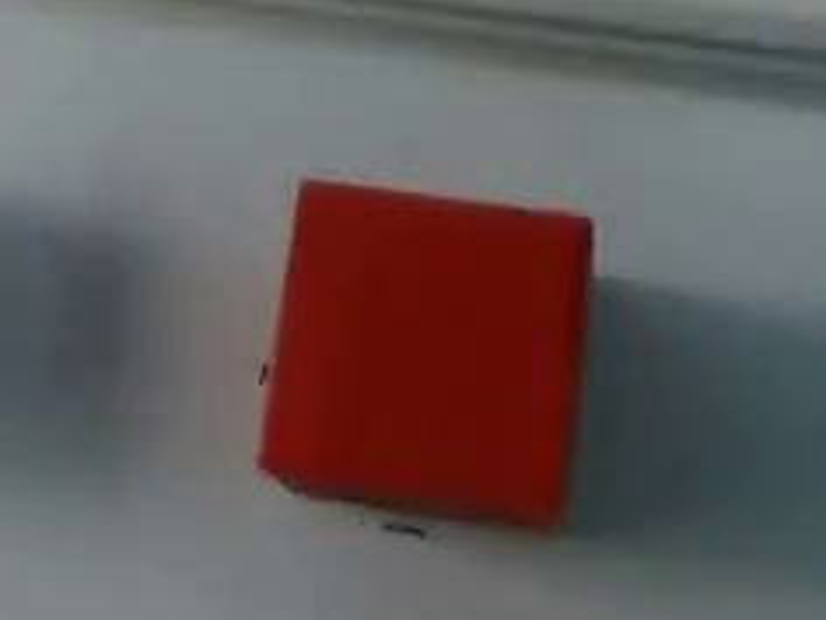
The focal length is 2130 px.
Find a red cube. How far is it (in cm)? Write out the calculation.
Pixel: (435, 310)
Edges: (407, 510), (449, 201)
Size in the image = sqrt((449 - 407)^2 + (510 - 201)^2) = 312 px
Real size ≈ 5.2 cm
Distance = focal length * real size / size in the image = 2130 * 5.2 / 312 = 35.5 cm
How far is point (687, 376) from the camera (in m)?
0.393
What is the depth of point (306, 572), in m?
0.395
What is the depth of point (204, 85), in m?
0.417
